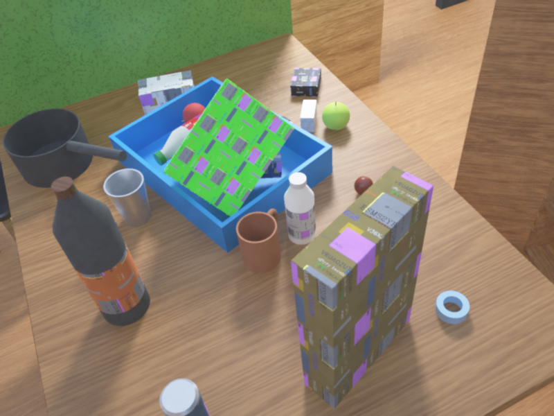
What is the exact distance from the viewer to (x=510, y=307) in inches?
35.89

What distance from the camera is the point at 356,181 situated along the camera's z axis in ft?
3.60

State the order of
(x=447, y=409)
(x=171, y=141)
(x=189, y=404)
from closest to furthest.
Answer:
(x=189, y=404) → (x=447, y=409) → (x=171, y=141)

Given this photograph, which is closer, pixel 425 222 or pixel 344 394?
pixel 425 222

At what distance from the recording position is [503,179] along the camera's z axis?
5.891 ft

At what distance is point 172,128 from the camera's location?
1311 mm

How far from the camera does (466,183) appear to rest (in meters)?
1.85

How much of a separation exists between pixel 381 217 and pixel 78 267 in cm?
47.7

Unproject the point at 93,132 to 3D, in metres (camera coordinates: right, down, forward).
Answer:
(-0.458, -0.187, 1.340)

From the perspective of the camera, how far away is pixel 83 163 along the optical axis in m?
1.23

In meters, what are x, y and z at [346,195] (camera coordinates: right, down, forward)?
(0.145, -0.025, 1.120)

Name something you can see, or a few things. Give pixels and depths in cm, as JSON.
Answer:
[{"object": "ball", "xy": [362, 184], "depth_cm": 108.8}, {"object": "box", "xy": [228, 148], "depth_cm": 103.1}]

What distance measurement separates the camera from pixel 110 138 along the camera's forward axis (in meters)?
1.20

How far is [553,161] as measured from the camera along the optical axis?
169.7 centimetres

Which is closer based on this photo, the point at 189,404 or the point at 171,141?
the point at 189,404

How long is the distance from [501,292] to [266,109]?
539 mm

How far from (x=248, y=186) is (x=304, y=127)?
11.19 inches

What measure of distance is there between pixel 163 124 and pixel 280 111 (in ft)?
0.94
